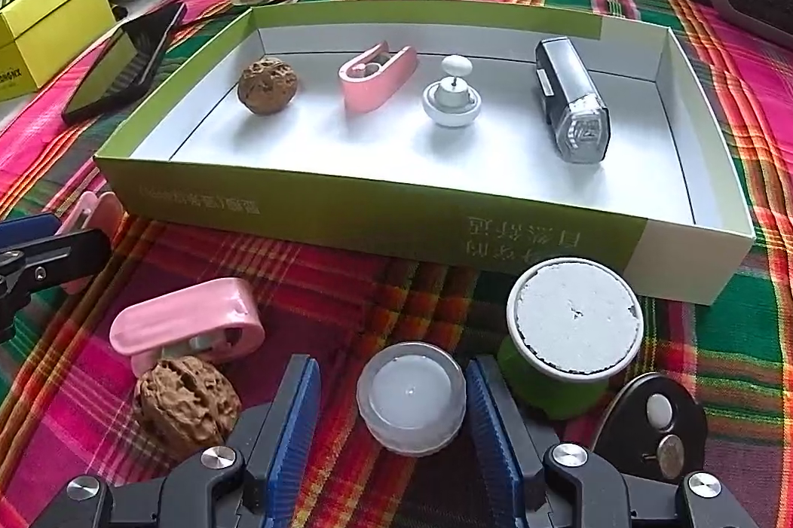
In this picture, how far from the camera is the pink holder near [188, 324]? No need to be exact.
I'd estimate 12 cm.

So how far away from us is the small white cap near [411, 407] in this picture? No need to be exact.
The small white cap near [411, 407] sits about 11 cm away.

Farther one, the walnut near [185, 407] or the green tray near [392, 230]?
That's the green tray.

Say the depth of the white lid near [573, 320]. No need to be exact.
About 10 cm.

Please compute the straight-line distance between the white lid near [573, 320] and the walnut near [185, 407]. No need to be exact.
I get 10 cm.

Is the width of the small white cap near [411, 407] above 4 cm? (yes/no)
No

